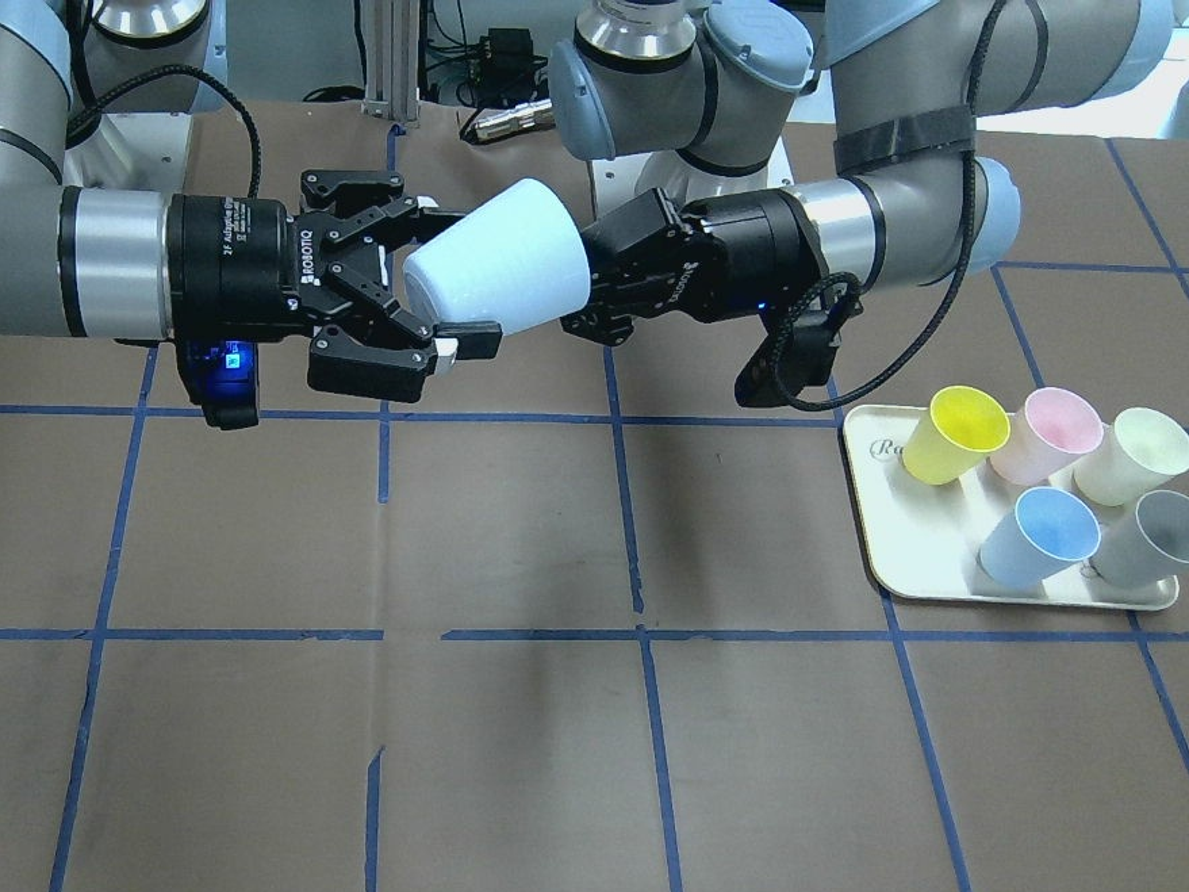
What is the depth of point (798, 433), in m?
0.984
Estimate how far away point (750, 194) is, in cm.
57.4
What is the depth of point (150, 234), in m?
0.459
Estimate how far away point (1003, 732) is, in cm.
83.3
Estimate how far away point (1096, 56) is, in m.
0.585
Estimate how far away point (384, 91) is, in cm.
115.9
